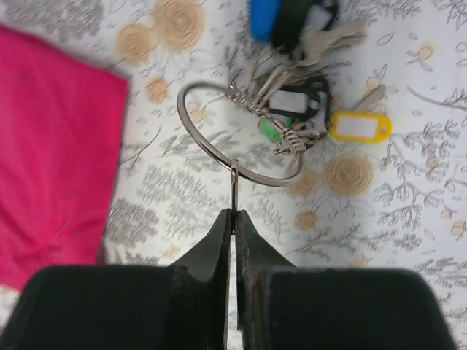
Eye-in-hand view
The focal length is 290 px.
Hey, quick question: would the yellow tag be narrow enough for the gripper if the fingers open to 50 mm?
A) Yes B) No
A)

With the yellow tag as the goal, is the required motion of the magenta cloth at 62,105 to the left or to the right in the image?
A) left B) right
B)

